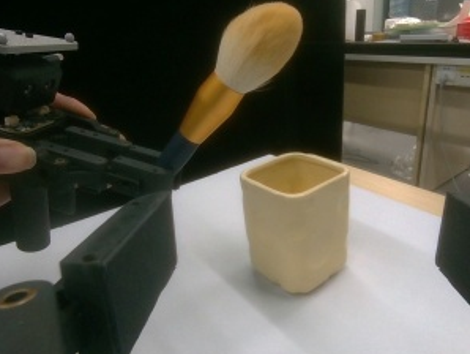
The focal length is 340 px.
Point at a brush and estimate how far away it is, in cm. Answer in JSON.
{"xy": [264, 32], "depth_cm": 17.3}
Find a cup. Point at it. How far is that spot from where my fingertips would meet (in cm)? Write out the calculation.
Where the fingertips would meet: pixel (300, 206), depth ≈ 11.2 cm
Cup: pixel (283, 231), depth ≈ 29.1 cm
Forward = object depth - fingertip depth = 29.1 - 11.2 = 17.9 cm
Right of the fingertips ≈ -0.1 cm
Down from the fingertips ≈ 3.2 cm
Straight-line distance = sqrt(forward^2 + right^2 + down^2) = sqrt(17.9^2 + (-0.1)^2 + 3.2^2) = 18.2 cm
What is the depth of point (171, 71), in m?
0.771
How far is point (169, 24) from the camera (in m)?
0.740
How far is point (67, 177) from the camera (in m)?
0.213
